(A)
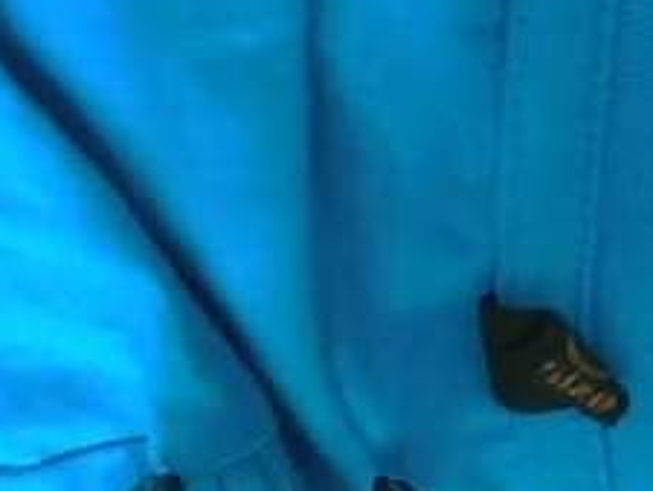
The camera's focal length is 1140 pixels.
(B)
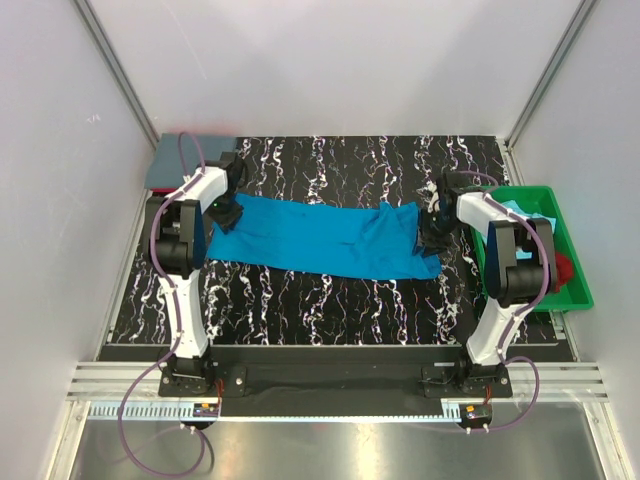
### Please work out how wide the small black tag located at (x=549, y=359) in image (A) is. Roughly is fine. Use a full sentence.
The span of the small black tag located at (x=549, y=359) in image (A) from edge to edge is 16 mm.

